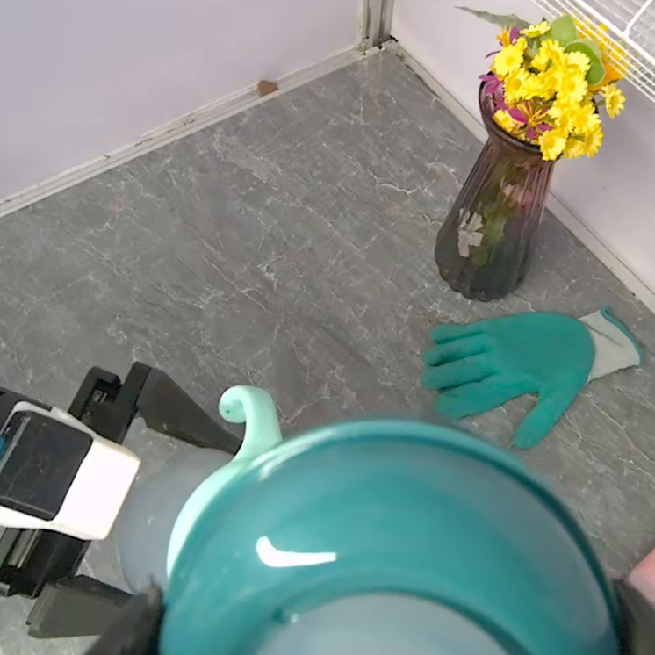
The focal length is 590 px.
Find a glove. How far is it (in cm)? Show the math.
Location: (499, 359)
Endpoints: (441, 393), (628, 366)
Span in the image = √((628 - 441)² + (393 - 366)²) = 189 px
True span ≈ 19.5 cm
Distance = focal length · true span / span in the image = 590 · 19.5 / 189 = 60.9 cm
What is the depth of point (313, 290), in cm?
61.5
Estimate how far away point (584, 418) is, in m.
0.572
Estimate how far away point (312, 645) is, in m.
0.072
